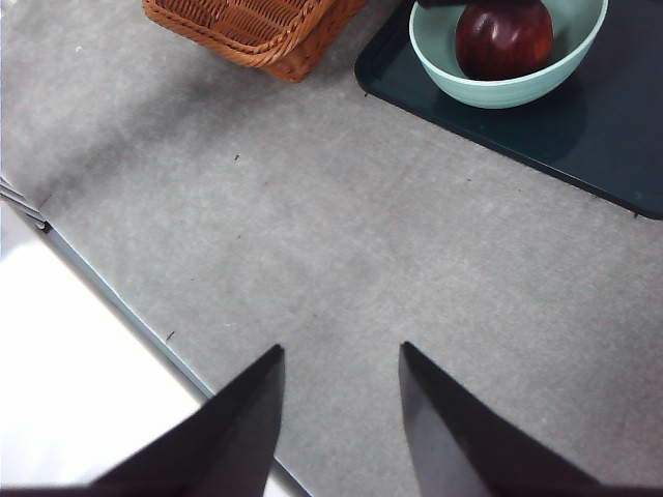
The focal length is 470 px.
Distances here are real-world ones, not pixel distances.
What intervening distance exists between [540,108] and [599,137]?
0.145 ft

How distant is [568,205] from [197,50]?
0.38 metres

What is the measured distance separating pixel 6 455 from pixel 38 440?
0.110 feet

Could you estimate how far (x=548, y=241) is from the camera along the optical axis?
294 mm

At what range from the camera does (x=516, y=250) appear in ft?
0.98

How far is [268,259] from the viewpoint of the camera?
1.160 feet

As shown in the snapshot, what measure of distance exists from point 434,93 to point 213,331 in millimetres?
245

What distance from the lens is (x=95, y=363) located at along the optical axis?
368mm

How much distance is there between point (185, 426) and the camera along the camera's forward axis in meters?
0.08

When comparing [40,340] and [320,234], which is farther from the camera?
[40,340]

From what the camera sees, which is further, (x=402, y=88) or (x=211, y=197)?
(x=211, y=197)

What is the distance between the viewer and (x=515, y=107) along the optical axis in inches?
13.12

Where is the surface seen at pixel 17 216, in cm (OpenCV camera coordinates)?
(-32.0, -3.0, 46.5)

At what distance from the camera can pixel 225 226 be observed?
37.9 cm

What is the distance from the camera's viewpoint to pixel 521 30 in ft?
0.96

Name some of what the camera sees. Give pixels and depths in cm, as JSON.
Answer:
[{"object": "bowl", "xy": [497, 92], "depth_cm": 28.4}, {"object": "plum", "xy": [505, 38], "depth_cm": 29.6}]

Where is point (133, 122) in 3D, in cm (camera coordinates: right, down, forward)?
(-20.4, -12.3, 46.3)
